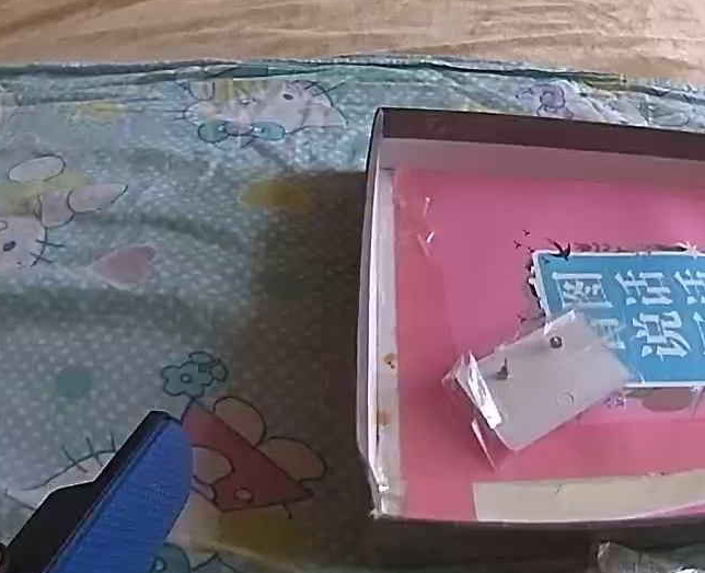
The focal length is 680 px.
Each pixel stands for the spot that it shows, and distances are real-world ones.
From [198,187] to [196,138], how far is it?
0.050 metres

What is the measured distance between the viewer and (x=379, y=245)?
32.0 centimetres

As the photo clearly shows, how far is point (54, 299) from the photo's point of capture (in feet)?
0.946

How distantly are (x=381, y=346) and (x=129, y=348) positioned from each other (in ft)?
0.357

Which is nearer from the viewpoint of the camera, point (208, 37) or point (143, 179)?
point (143, 179)

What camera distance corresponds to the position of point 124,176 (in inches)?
13.88

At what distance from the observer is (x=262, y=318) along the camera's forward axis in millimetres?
290

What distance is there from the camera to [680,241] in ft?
1.087

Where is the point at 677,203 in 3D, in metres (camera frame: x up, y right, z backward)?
(0.047, 0.185, -0.353)

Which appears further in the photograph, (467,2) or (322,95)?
(467,2)

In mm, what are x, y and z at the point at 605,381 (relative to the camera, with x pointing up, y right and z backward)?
(-40, 101, -257)

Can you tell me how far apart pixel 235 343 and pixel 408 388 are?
75 millimetres

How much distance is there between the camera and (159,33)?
18.71 inches

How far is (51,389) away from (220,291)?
87 mm

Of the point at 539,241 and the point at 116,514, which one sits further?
the point at 539,241

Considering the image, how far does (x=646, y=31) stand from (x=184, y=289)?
1.505ft

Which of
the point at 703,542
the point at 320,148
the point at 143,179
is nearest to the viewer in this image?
the point at 703,542

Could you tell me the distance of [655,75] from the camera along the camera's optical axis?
46.0 cm

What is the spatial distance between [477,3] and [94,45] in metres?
0.318

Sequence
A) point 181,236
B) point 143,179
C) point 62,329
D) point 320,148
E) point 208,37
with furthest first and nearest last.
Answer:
1. point 208,37
2. point 320,148
3. point 143,179
4. point 181,236
5. point 62,329

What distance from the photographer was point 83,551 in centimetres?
8.0

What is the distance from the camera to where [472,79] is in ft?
1.426

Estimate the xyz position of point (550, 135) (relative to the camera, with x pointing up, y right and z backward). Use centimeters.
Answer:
(8.2, 10.7, -35.1)
